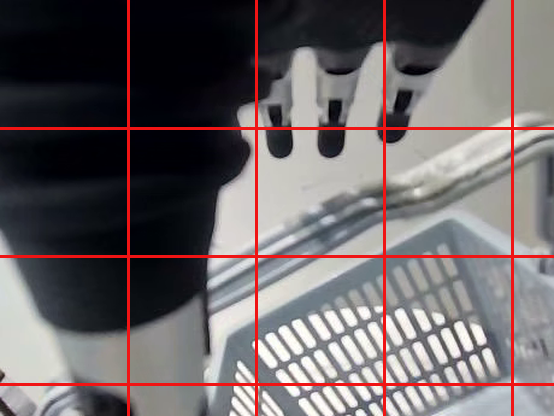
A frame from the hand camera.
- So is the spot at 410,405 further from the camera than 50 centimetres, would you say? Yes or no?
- no
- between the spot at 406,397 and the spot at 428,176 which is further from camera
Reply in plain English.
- Between the spot at 406,397 and the spot at 428,176, the one lying at greater depth is the spot at 406,397.
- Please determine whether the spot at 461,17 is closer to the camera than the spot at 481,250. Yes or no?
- yes
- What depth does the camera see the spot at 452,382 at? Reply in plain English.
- Measured from the camera, the spot at 452,382 is 38.5 centimetres away.
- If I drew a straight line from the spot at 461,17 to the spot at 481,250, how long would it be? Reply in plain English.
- The spot at 461,17 and the spot at 481,250 sit about 26.1 centimetres from each other.
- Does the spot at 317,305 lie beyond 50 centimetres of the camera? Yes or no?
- no
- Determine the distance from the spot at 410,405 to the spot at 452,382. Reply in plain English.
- The spot at 410,405 and the spot at 452,382 sit about 5.0 centimetres from each other.
